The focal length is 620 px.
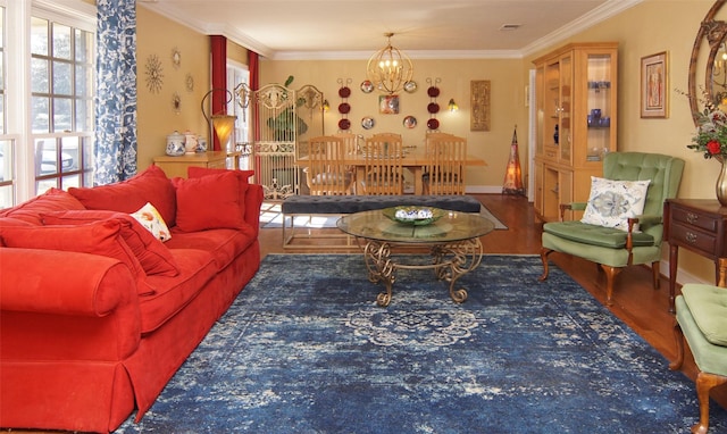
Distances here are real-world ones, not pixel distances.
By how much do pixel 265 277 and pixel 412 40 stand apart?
5444 mm

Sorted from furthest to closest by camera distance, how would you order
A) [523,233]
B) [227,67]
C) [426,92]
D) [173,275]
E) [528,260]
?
[426,92] > [227,67] > [523,233] > [528,260] > [173,275]

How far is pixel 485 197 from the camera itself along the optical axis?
10.4m

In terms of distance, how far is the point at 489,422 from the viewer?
257 cm

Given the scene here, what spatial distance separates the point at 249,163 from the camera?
388 inches

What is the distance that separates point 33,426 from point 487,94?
9368 mm

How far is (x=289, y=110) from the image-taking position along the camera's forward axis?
33.3 feet

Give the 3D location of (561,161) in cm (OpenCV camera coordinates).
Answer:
(213, -59, 671)

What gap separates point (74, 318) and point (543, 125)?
6134 millimetres

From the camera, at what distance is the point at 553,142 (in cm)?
704

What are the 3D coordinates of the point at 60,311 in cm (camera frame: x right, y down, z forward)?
(-112, 35, 232)

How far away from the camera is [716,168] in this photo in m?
4.42

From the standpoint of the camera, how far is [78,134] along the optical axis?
5.10 metres

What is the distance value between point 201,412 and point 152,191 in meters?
2.08

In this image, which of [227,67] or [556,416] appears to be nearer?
[556,416]

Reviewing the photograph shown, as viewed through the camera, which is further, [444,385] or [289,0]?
[289,0]

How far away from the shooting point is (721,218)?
3.53 m

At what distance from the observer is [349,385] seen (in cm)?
294

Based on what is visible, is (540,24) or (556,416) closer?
(556,416)

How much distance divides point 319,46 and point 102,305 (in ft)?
26.8

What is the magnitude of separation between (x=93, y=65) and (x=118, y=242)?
3.26 m

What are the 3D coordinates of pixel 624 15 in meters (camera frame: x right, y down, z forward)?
(2.55, -1.97, 6.10)

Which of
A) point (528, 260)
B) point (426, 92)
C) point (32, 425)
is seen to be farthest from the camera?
point (426, 92)
